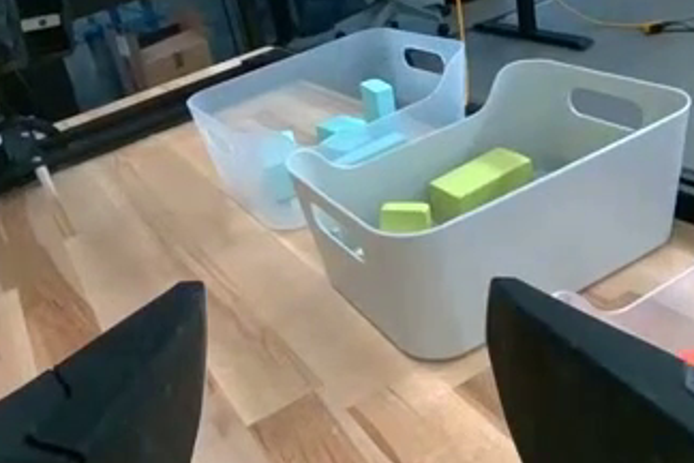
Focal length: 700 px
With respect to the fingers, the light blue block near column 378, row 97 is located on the right.
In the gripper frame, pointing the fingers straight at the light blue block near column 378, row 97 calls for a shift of 57 mm right and 68 mm down.
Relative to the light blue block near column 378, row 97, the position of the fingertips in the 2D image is lower.
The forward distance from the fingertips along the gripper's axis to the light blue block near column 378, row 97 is 435 mm.
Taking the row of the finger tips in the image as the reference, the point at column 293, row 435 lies below it.
